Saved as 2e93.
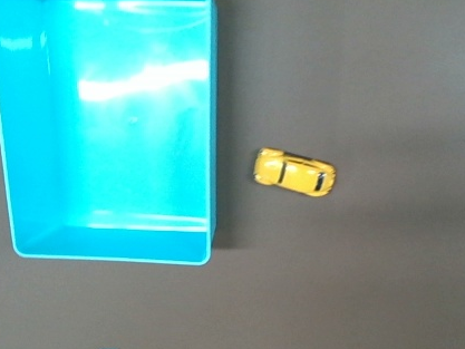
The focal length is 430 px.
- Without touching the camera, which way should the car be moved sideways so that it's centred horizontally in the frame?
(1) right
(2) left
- (2)
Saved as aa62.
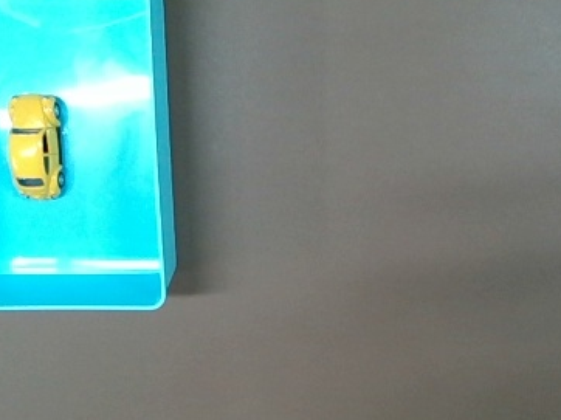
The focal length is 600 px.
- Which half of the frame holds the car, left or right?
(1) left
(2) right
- (1)
